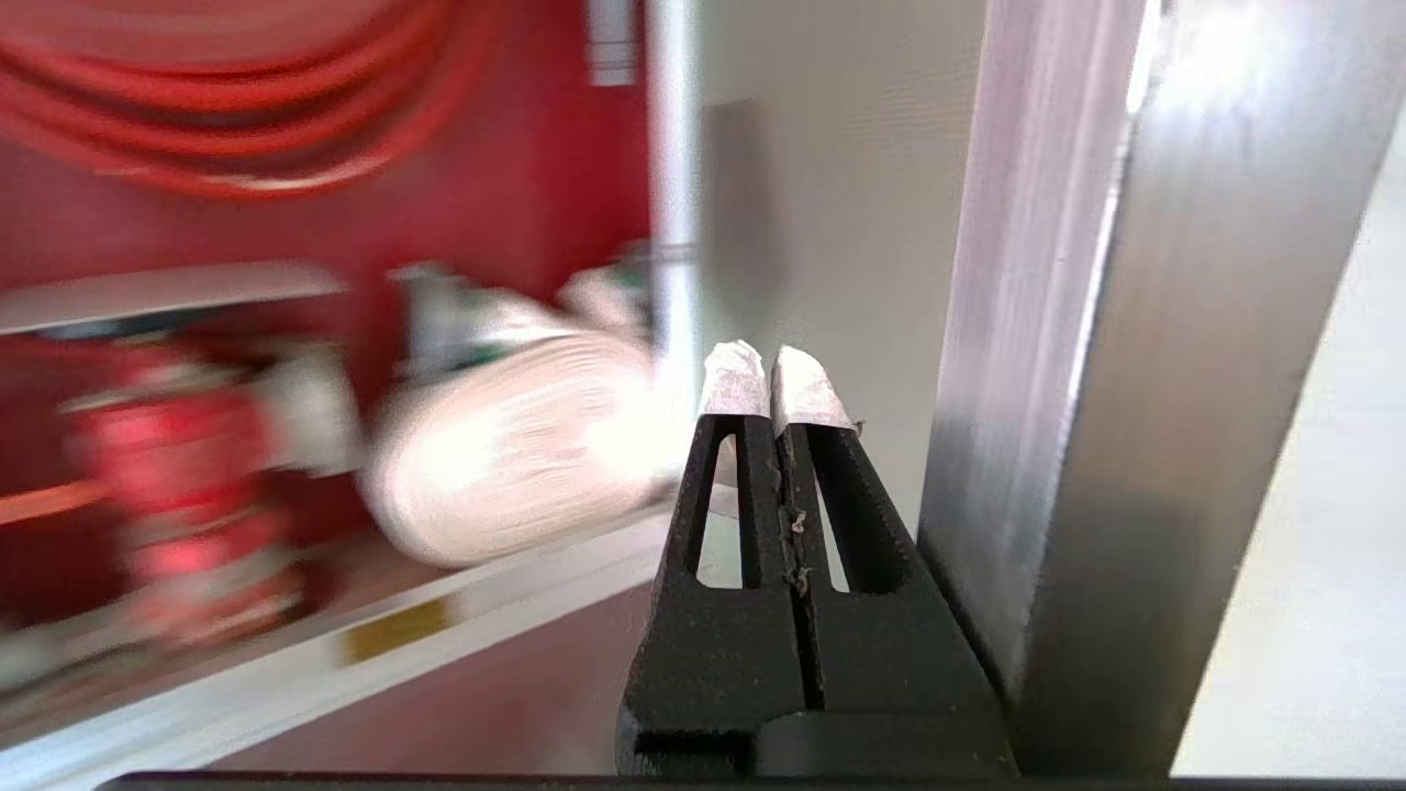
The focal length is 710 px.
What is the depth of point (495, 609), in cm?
64.4
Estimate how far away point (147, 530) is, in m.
0.522
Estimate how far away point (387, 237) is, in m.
0.655
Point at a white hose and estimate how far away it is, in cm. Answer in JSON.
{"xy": [514, 454], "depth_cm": 65.8}
